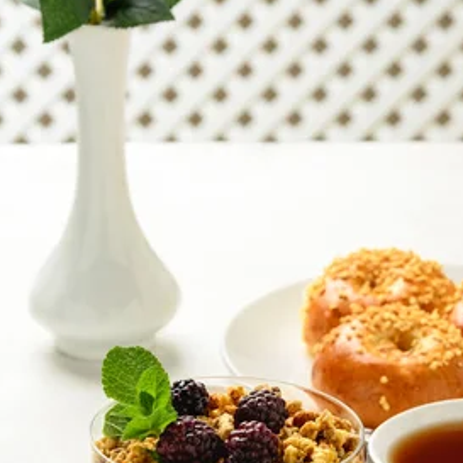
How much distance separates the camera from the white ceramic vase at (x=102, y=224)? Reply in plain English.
4.1 ft or so.
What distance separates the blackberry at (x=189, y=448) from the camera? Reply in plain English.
Looks like 2.7 ft.
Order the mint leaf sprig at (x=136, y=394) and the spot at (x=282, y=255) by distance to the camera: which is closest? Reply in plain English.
Closer: the mint leaf sprig at (x=136, y=394)
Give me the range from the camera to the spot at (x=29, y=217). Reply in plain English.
Roughly 5.0 ft from the viewpoint.
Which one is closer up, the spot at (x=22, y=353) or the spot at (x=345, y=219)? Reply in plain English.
The spot at (x=22, y=353), by the look of it.
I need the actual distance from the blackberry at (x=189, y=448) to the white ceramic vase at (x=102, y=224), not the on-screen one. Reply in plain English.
roughly 1.4 ft
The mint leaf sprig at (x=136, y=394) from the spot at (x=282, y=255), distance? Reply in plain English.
That's roughly 1.9 ft.
